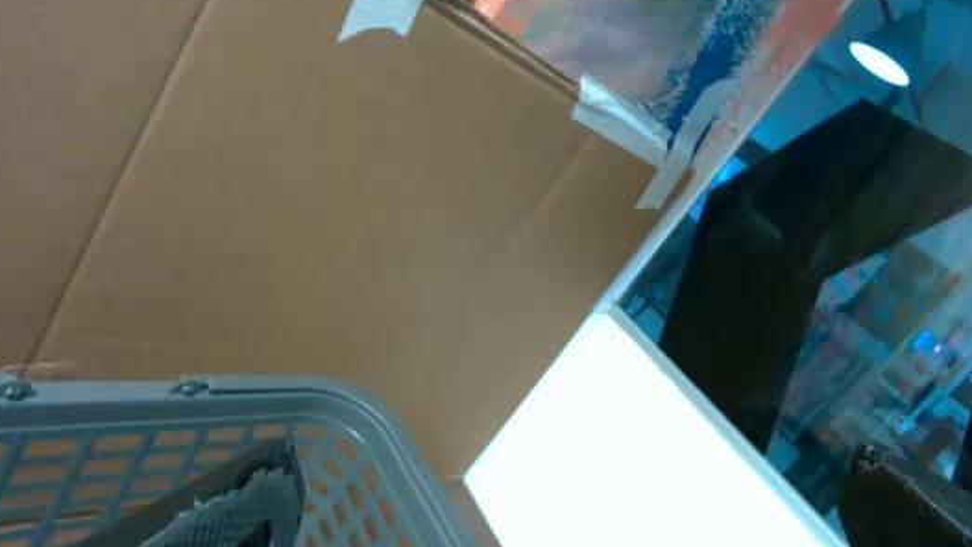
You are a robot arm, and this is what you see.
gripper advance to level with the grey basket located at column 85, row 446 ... 22.5 cm
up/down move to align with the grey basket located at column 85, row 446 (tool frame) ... 20.8 cm down
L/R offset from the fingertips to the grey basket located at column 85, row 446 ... 31.7 cm to the left
